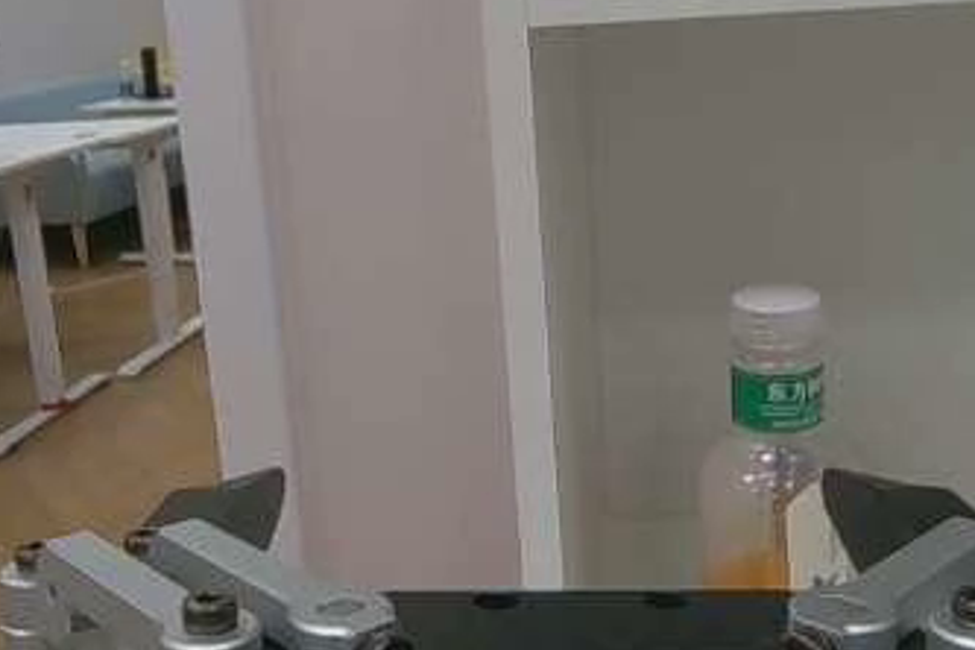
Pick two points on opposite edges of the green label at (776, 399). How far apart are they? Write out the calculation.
Real span ≈ 3.7 cm
Edges: (733, 399), (821, 399)
Span in pixels = 821 − 733 = 88 px
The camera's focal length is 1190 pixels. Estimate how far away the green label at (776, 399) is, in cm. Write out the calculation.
Depth = focal length × real span / span in pixels = 1190 × 3.7 / 88 = 50.0 cm
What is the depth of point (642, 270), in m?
0.724
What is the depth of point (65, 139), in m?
3.324
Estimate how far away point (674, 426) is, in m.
0.744
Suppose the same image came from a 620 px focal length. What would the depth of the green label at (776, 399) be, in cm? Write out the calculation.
Depth = focal length × real span / span in pixels = 620 × 3.7 / 88 = 26.1 cm
